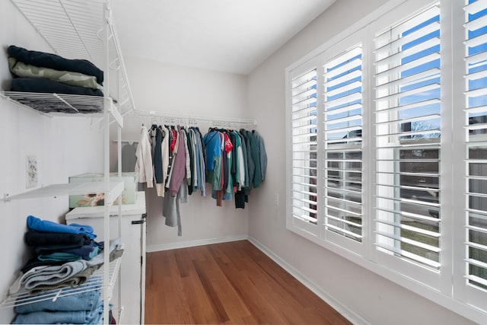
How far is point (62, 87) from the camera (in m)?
0.891
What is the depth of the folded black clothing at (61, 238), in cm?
97.8
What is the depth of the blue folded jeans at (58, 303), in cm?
88.7
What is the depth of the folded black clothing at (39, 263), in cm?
92.2
